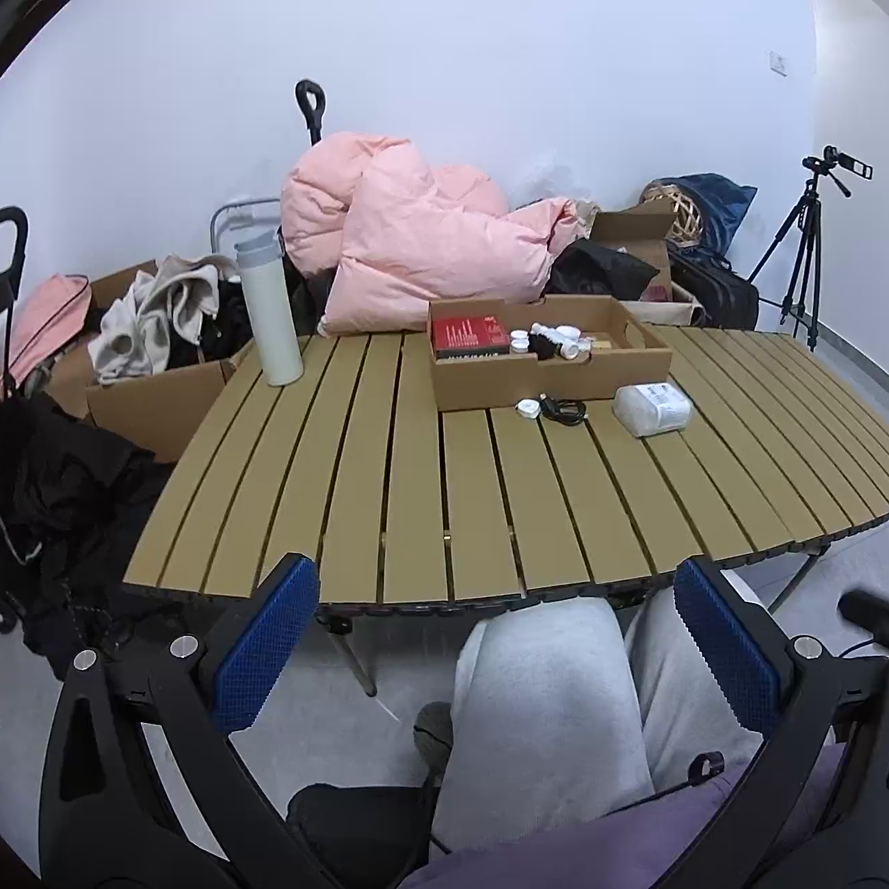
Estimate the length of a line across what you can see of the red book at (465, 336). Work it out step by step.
True size ≈ 11.1 cm
Edges: (431, 338), (509, 335)
Size in the image = √((509 - 431)² + (338 - 335)²) = 78 px
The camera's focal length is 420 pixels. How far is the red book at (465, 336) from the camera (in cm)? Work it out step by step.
Distance from the camera = focal length · true size / size in the image = 420 · 11.1 / 78 = 59.8 cm
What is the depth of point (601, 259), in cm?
72.0
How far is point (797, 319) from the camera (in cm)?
113.5
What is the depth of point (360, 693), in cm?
65.2
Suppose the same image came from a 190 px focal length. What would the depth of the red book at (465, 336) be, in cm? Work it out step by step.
Distance from the camera = focal length · true size / size in the image = 190 · 11.1 / 78 = 27.0 cm
